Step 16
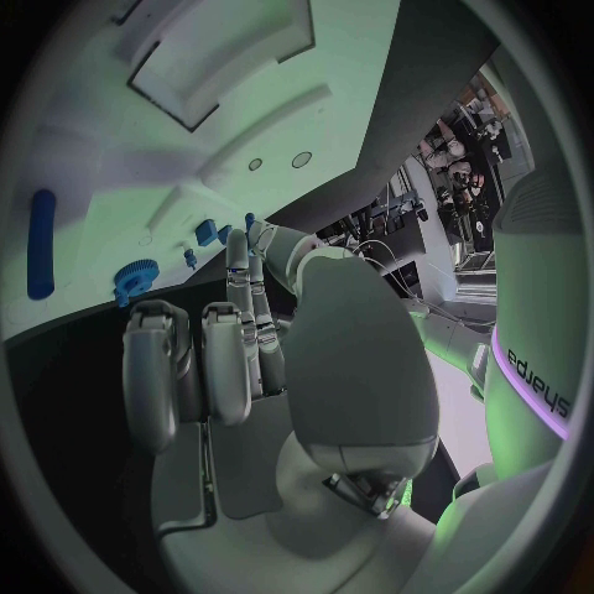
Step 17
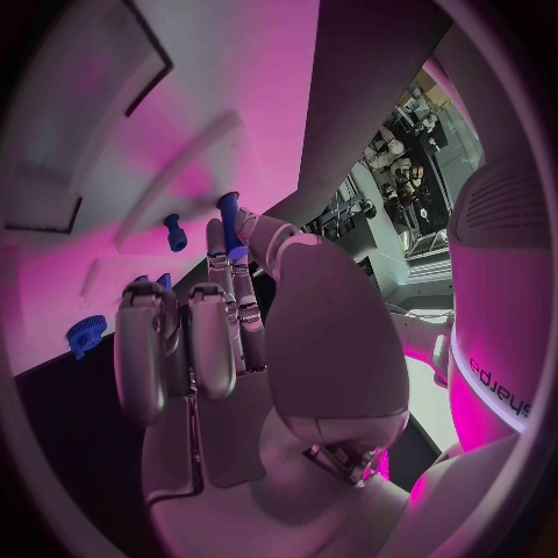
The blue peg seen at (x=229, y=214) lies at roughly 11.9 cm from the camera.
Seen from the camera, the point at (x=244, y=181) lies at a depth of 12.3 cm.
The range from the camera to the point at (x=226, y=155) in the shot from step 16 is 10.0 cm.
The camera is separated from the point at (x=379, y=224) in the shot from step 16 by 132.1 cm.
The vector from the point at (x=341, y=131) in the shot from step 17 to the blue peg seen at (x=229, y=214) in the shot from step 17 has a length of 14.9 cm.
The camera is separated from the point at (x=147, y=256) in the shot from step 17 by 11.1 cm.
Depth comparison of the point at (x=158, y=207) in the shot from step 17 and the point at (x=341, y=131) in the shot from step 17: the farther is the point at (x=341, y=131) in the shot from step 17.
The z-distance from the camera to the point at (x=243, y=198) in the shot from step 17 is 14.5 cm.
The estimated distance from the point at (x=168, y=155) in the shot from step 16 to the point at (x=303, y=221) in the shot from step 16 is 35.6 cm.
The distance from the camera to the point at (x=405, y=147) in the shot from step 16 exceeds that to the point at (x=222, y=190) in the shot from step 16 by 7.8 cm.
